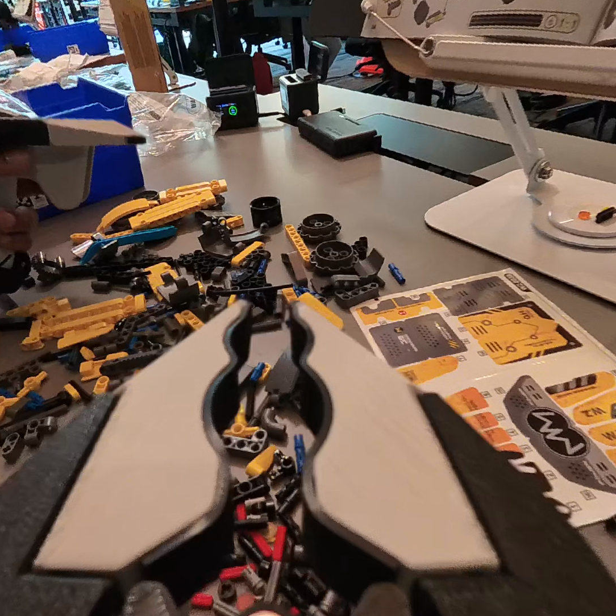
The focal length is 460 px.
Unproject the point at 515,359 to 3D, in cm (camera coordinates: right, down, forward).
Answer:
(12.4, 3.4, 28.4)

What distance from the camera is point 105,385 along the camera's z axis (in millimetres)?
279

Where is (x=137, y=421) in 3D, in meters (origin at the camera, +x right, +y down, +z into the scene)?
(-0.033, 0.022, 0.085)

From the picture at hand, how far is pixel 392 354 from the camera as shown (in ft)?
0.972

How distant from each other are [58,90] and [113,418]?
716 millimetres

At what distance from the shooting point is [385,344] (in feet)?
0.998

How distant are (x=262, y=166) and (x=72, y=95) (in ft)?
1.011

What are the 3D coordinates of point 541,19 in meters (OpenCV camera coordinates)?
(0.129, -0.159, 0.285)

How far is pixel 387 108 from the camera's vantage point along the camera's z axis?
0.745 metres

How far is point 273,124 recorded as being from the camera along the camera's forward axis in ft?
2.440

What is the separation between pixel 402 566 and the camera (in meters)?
0.062

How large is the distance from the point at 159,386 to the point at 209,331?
24 millimetres

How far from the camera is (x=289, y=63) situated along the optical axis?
4.315 m

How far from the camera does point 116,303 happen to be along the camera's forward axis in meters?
0.354

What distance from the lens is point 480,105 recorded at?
116.72 inches
